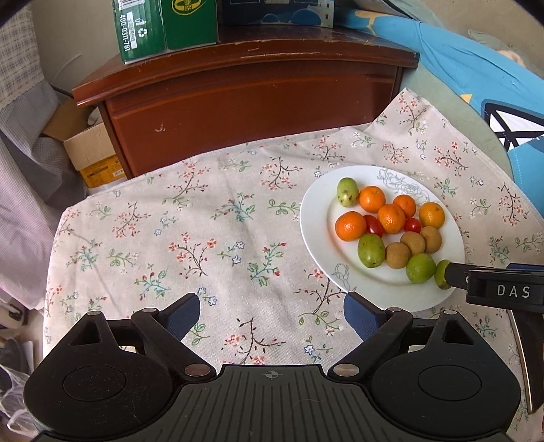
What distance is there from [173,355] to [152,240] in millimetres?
232

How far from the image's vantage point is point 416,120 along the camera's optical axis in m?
0.330

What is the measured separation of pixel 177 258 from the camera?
0.839 ft

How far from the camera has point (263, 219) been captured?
28.6cm

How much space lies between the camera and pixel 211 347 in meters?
0.200

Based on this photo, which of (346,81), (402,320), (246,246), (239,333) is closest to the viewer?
(402,320)

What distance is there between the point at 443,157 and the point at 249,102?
0.964ft

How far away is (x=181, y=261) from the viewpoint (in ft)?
0.829

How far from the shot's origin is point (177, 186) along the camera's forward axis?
1.043 ft

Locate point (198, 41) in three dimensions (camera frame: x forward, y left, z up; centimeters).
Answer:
(21.0, 8.2, 21.2)

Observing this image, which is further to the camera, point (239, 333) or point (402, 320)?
point (239, 333)

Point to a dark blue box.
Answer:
[275, 11]

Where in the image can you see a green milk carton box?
[163, 27]

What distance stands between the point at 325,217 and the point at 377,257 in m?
0.077

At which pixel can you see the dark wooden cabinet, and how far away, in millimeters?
(245, 78), 274 millimeters

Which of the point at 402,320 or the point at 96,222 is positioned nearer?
the point at 402,320

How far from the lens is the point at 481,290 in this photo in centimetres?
11.4

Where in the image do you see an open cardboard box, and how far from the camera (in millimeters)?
[92,153], 375 millimeters

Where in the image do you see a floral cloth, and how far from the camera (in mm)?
(191,237), 271 mm

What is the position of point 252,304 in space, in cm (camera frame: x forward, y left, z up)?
(22.3, 1.9, -6.2)

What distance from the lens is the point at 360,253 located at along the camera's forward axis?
0.234m

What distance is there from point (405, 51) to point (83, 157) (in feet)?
1.926
